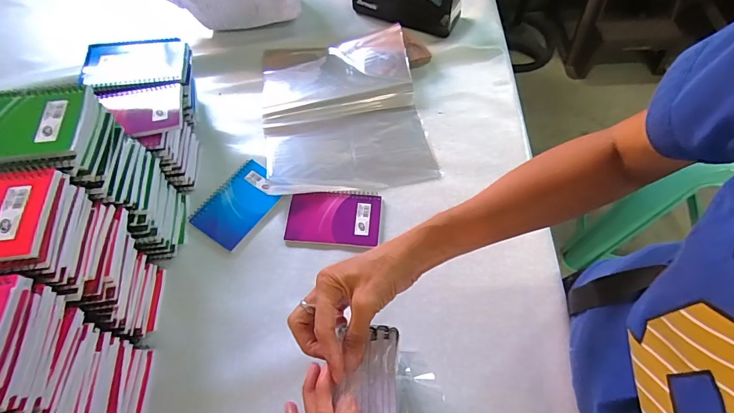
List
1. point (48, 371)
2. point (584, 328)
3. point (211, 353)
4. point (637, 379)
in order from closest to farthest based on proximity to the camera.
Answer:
1. point (637, 379)
2. point (48, 371)
3. point (584, 328)
4. point (211, 353)

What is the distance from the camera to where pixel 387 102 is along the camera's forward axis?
2.226 feet

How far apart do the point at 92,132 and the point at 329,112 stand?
357mm

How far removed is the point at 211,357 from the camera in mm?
477

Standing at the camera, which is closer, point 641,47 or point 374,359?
point 374,359

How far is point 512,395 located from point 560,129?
5.309ft

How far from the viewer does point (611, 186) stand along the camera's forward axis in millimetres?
364

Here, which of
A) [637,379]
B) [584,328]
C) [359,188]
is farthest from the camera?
[359,188]

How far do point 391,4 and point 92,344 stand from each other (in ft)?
2.355

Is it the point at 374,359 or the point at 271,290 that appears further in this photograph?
the point at 271,290

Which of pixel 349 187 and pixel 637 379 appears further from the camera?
pixel 349 187

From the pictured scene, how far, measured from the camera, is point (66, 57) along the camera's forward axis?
78.0 centimetres

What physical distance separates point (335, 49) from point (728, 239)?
0.636 metres

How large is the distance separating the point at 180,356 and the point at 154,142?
27.2cm

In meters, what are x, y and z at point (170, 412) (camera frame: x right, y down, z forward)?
(-0.224, 0.235, 0.450)

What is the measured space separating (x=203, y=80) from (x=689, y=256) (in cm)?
72.7

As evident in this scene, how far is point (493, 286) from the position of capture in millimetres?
518

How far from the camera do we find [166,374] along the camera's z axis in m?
0.466

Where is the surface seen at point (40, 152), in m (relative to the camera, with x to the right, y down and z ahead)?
(-0.297, -0.049, 0.359)

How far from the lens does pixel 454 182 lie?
0.603m

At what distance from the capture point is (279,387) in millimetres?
462

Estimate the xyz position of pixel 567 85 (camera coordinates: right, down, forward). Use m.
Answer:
(0.974, -0.586, 1.913)

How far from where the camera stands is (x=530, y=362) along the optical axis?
0.474 meters
